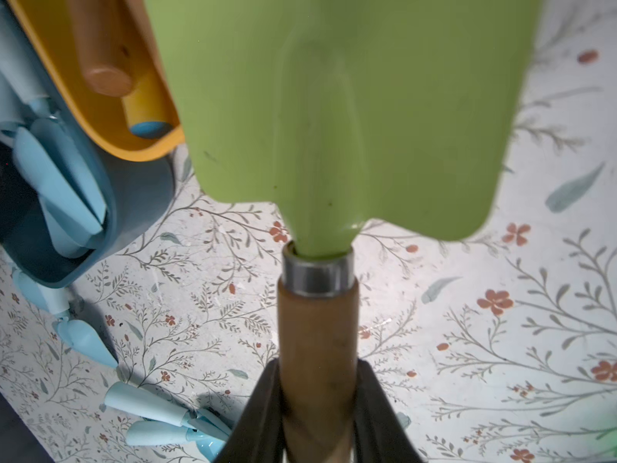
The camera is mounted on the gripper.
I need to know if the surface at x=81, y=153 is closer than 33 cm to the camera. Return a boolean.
True
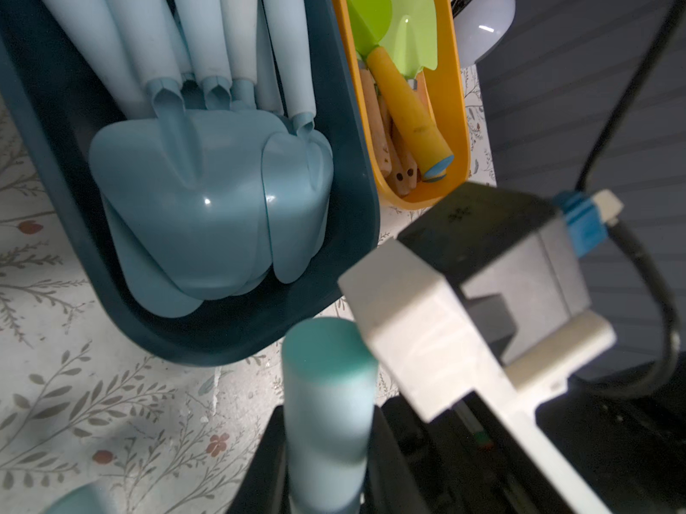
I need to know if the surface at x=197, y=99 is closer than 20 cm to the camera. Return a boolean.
True
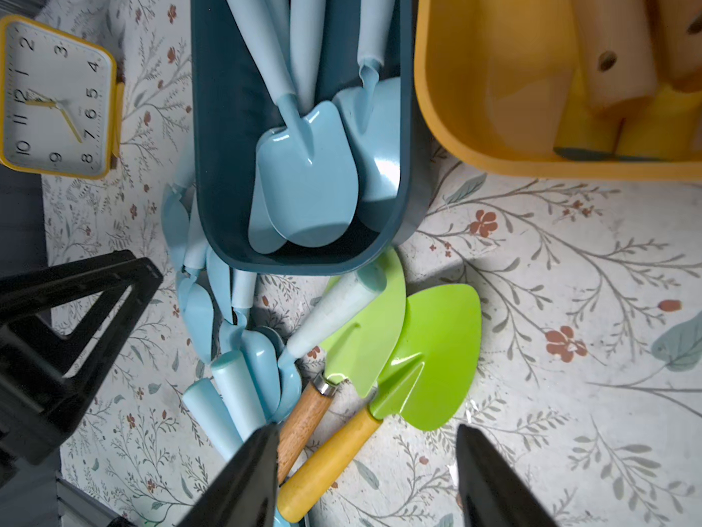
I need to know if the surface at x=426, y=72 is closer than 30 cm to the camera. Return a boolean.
True
